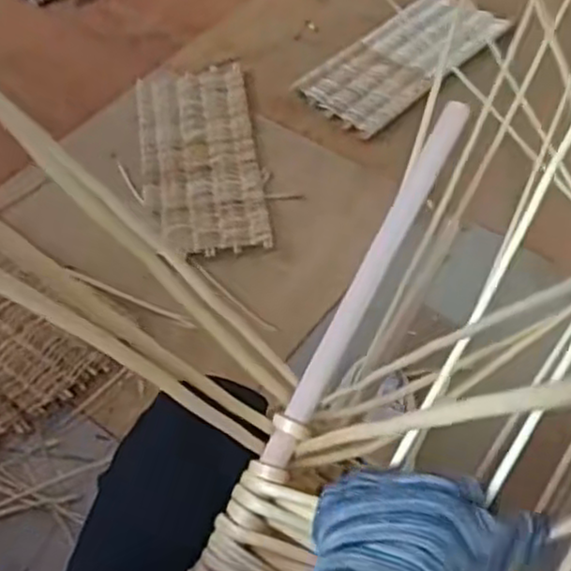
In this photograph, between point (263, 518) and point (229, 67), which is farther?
point (229, 67)

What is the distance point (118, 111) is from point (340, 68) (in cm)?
42.8

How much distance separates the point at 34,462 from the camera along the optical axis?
95.3cm

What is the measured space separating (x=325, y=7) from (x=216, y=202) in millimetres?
613

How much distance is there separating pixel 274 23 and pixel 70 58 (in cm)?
41.6

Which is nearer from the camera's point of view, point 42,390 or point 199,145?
point 42,390

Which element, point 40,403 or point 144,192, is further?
point 144,192

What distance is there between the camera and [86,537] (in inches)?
17.72

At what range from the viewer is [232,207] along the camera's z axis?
3.931 feet

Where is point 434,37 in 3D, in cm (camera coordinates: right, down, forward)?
(30.5, -50.7, 147.9)

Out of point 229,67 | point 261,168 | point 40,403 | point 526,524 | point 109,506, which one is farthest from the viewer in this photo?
point 229,67

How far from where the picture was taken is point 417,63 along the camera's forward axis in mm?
1463

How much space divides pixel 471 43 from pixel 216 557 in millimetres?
1314

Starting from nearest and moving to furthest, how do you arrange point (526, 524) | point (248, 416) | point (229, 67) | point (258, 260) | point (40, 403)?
point (526, 524), point (248, 416), point (40, 403), point (258, 260), point (229, 67)

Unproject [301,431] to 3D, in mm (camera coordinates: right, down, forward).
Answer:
(9, 82, 408)

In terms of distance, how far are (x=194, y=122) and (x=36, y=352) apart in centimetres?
52.7

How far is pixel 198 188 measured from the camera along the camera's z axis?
122.3cm

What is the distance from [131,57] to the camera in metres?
1.421

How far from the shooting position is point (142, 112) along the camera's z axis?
4.410 feet

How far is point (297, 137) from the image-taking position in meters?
1.291

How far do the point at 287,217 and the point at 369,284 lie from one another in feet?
2.524

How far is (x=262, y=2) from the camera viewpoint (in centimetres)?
157.3

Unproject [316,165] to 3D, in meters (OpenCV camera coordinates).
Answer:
(0.053, -0.205, 1.241)
